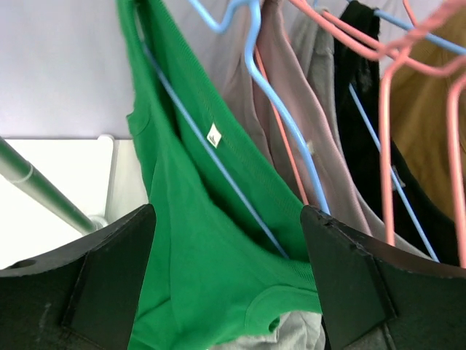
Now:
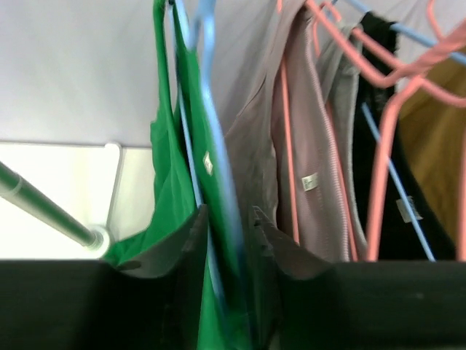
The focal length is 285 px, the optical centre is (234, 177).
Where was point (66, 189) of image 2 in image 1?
[61, 183]
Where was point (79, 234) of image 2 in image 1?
[81, 223]
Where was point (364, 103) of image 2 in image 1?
[350, 84]
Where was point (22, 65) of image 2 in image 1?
[15, 58]
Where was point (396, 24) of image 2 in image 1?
[377, 10]
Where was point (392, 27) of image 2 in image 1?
[375, 13]
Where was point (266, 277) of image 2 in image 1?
on the gripper
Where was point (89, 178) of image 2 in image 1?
[84, 171]
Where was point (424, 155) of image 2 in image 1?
[405, 132]
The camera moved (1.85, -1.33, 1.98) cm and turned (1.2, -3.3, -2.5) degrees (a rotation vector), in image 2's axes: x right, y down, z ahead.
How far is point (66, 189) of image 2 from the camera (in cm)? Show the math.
Same point in image 1: (61, 183)
Lens distortion: small
Without the rotation = (61, 183) rotated by (-1.2, 3.3, 2.5) degrees = (82, 182)
Disparity in x = 82 - 66 = 16 px
Pixels from centre = 82 - 234 = -152 px
Depth = (focal length · move right - pixels from centre · move ahead) / disparity = (285 · 1.85 - (-152) · 1.98) / 16 = (527.25 - (-300.96)) / 16 = 828.21 / 16 = 51.8 cm
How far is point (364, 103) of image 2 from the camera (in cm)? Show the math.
Same point in image 1: (350, 84)
Lens distortion: small
Without the rotation = (350, 84) rotated by (-1.2, 3.3, 2.5) degrees = (373, 94)
Disparity in x = 373 - 364 = 9 px, too small to triangulate
Depth ≈ 25.3 cm
